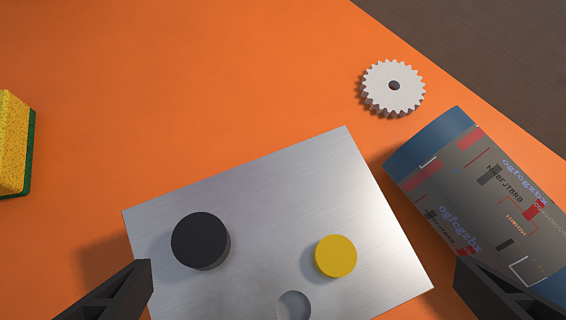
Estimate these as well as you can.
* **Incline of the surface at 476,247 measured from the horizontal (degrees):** 67
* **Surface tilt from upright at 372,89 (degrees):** 90
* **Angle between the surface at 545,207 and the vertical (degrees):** 72
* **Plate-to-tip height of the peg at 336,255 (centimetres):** 0.9
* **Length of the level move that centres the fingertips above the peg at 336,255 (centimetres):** 2.4
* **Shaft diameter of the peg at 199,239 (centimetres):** 2.6
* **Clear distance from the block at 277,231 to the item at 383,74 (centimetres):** 4.9
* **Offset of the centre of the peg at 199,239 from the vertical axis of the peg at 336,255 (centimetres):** 6.5
